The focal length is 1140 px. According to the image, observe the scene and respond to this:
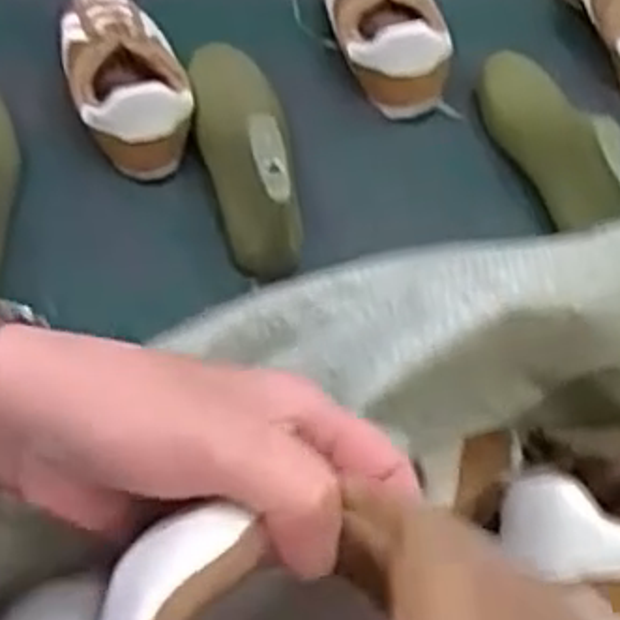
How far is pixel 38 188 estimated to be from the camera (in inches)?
37.16

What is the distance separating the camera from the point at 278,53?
3.537 feet

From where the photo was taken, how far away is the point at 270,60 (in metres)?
1.075

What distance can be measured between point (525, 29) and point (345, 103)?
24.0cm

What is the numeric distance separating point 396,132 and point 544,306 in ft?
2.078

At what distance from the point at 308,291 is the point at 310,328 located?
15 millimetres

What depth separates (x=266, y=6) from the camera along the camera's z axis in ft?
3.551

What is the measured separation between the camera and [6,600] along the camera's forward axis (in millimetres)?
346

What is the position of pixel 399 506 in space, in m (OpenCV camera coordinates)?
(0.022, 0.049, 0.290)

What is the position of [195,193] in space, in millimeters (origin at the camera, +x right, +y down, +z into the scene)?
(-93, -94, 923)

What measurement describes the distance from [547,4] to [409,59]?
25.8cm

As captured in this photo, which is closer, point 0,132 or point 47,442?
point 47,442

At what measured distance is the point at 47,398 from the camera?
0.293m

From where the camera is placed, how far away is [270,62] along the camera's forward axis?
1.076 meters

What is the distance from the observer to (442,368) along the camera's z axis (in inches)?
16.35

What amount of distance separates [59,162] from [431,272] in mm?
577

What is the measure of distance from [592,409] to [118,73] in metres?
0.531

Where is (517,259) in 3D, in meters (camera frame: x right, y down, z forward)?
(0.078, -0.019, 0.441)

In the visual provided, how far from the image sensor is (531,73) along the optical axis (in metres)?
1.023
